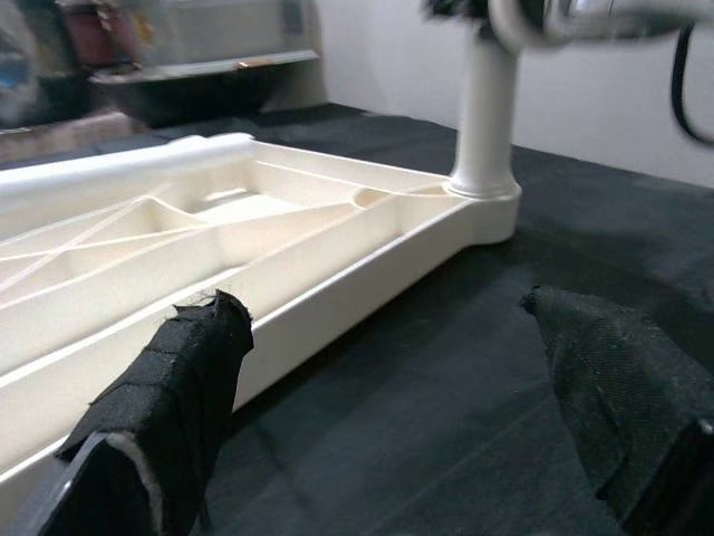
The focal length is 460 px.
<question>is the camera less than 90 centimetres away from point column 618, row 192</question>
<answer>Yes.</answer>
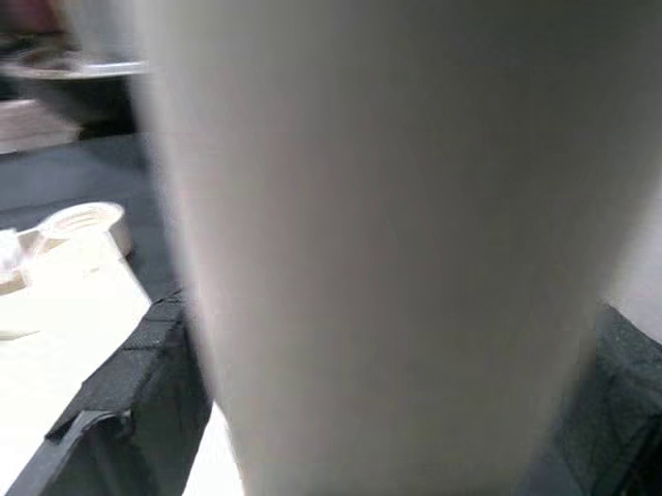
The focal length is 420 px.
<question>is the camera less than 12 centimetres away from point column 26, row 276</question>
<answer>No.</answer>
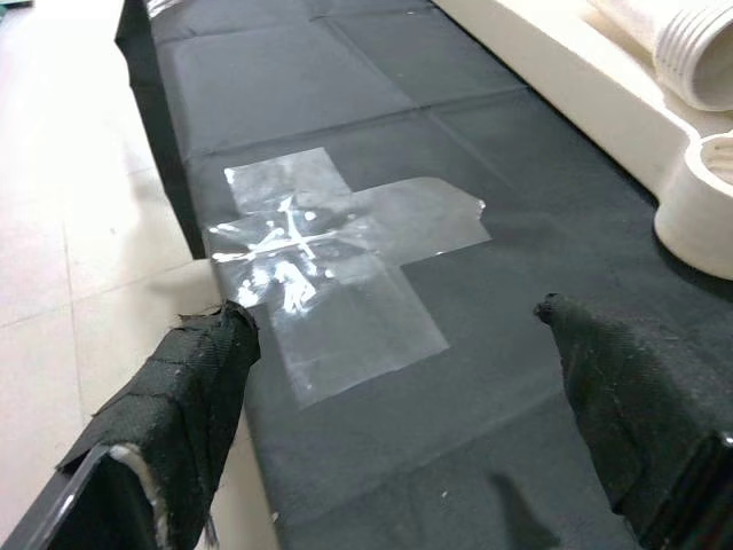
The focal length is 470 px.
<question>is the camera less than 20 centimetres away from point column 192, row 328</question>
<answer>Yes.</answer>
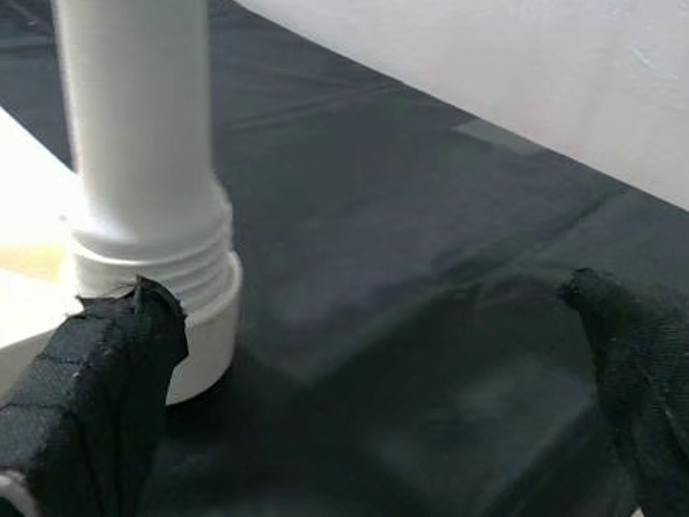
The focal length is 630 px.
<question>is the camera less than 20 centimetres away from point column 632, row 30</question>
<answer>No.</answer>
